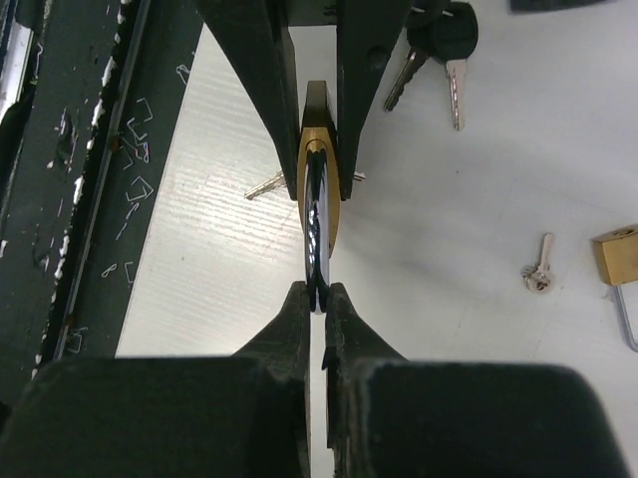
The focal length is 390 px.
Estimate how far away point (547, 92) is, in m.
0.21
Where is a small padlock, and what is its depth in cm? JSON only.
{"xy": [616, 246], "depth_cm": 20.1}
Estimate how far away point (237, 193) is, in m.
0.22
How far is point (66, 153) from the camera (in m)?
0.22
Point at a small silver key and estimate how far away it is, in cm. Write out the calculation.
Location: (417, 57)
Opposite edges: (384, 104), (422, 48)
Size in pixels = √((422 - 384)² + (104 - 48)²) = 68 px
Real size ≈ 3.4 cm
Depth = focal length · real size / size in pixels = 390 · 3.4 / 68 = 19.5 cm
